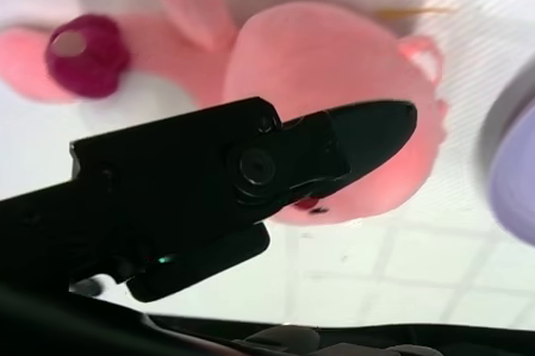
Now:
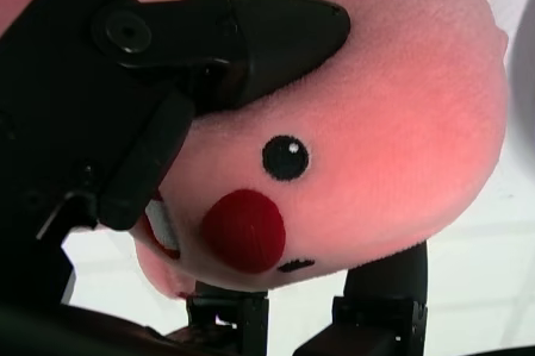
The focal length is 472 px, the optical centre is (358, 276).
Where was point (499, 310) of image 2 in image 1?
[443, 291]
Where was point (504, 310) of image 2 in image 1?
[446, 292]
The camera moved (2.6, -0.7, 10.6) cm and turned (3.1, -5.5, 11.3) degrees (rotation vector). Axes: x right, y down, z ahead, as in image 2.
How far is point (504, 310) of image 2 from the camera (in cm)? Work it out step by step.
In image 1: (446, 292)
Lens distortion: small
With the camera's turn undone = (446, 292) rotated by (-3.1, 5.5, -11.3) degrees = (498, 296)
Shift in y = 296 - 310 = -14 px
Pixels from centre = 296 - 276 = 20 px
Depth = (focal length * move down - pixels from centre * move ahead) / shift = (472 * (-0.7) - 20 * 10.6) / (-14) = (-330.4 - 212) / (-14) = -542.4 / (-14) = 38.7 cm
